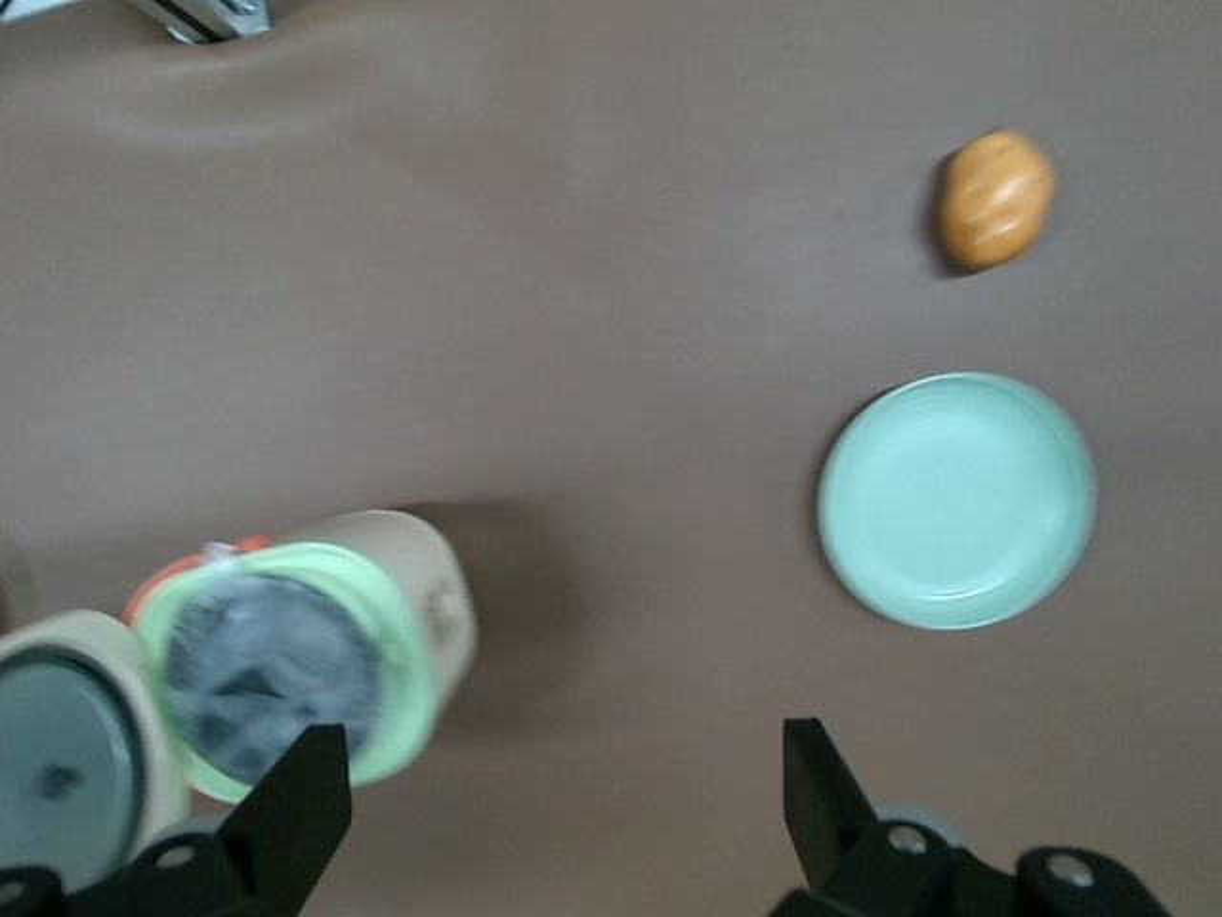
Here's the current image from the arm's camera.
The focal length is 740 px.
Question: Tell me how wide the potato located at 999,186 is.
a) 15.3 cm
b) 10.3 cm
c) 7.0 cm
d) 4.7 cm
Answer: c)

